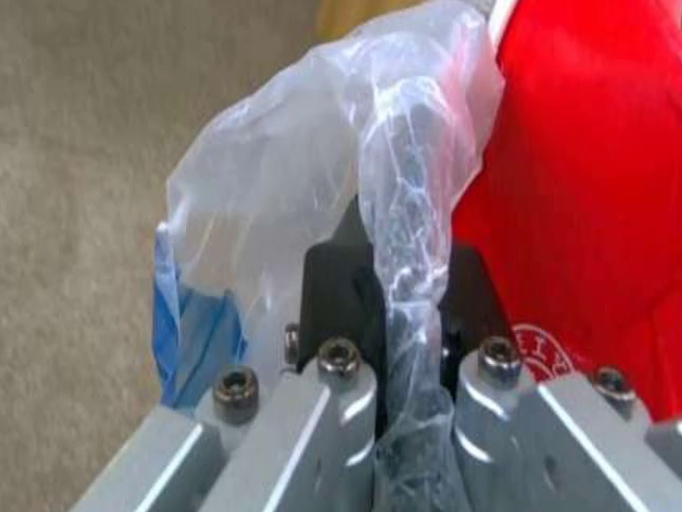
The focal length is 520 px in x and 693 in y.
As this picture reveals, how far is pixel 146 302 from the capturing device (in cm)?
53.0

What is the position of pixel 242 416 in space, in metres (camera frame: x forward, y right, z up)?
(0.093, -0.018, -0.022)

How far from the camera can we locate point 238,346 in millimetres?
169

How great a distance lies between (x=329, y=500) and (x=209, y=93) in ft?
2.26

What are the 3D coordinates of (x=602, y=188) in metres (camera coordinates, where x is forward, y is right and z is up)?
(0.158, 0.080, 0.016)

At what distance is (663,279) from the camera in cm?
15.5

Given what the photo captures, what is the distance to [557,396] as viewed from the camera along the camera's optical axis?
8.3 cm

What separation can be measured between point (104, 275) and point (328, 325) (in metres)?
0.49

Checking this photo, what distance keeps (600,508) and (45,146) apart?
2.064 feet

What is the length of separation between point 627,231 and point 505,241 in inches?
1.61

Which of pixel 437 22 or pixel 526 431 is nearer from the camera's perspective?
pixel 526 431

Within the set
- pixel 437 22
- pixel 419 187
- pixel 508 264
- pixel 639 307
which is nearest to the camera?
pixel 419 187

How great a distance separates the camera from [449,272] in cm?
12.2

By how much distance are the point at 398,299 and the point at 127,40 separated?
2.336ft

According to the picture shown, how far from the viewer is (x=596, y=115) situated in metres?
0.15

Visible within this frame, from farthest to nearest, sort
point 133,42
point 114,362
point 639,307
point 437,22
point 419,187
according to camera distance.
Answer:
point 133,42 → point 114,362 → point 639,307 → point 437,22 → point 419,187

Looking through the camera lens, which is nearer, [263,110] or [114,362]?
[263,110]

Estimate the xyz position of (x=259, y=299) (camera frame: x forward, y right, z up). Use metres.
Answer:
(0.163, -0.026, -0.010)

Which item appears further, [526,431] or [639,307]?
[639,307]

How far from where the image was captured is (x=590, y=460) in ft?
0.24

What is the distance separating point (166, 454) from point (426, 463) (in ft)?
0.16

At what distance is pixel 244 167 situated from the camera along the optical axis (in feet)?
0.53

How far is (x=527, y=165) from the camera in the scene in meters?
0.17
